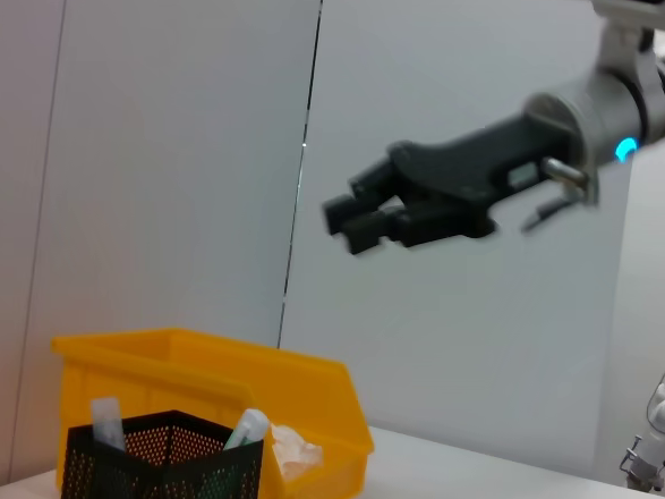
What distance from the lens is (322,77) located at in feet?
2.919

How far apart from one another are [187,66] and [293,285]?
0.327 m

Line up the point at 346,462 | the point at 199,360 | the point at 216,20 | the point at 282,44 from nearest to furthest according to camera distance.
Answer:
the point at 346,462 < the point at 199,360 < the point at 216,20 < the point at 282,44

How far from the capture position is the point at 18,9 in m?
0.511

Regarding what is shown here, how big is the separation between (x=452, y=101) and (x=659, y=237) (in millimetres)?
1646

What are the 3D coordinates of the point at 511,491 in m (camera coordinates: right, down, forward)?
(0.174, 0.236, 0.674)

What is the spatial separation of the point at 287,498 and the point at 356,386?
0.441 metres

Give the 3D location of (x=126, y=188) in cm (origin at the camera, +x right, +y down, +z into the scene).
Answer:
(-18.7, -5.5, 63.0)

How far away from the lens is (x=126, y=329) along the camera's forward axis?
65.3 centimetres

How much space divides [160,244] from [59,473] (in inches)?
9.19

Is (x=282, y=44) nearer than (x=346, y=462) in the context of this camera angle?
No

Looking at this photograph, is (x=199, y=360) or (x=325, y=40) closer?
(x=199, y=360)

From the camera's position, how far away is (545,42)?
0.792 metres

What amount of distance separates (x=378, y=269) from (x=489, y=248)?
0.138 m

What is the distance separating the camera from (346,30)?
879 millimetres

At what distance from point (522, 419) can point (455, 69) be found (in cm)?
41.6

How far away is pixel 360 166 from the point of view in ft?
2.849

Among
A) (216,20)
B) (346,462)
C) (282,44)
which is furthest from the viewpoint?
(282,44)

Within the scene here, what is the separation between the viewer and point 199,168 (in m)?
0.720

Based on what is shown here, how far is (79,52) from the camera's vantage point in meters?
0.567

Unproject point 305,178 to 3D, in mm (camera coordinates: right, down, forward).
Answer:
(-35, -92, 896)

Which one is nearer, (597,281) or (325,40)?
(597,281)

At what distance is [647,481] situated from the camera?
6.296 ft
